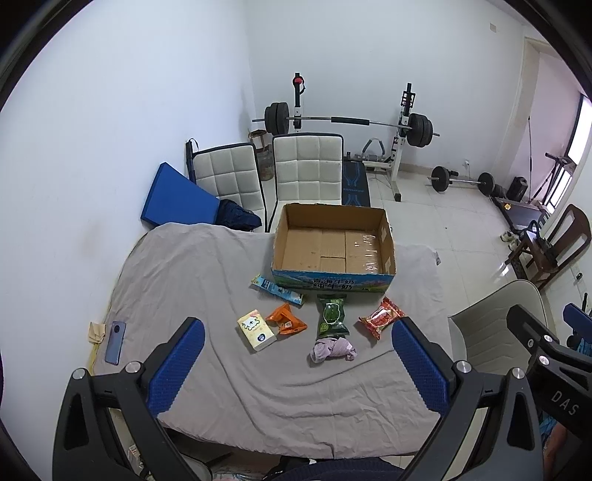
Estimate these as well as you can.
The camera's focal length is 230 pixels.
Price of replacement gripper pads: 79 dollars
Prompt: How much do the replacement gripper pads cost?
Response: The replacement gripper pads cost 79 dollars.

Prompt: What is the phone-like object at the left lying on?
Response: The grey cloth covering the table

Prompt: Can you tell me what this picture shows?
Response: It shows a table draped in grey cloth with an open cardboard box and several small packets on it, in a white-walled room with weightlifting equipment.

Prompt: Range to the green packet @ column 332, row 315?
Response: 588 millimeters

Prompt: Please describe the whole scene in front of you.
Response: Two black gripper arms with blue pads reach over a table covered in a wrinkled grey cloth, where colourful packets and a lilac cloth-like bundle lie in front of an open cardboard box. Behind the table are padded chairs, a barbell on a rack and another barbell on the pale tiled floor. A brown wooden chair stands off to the right.

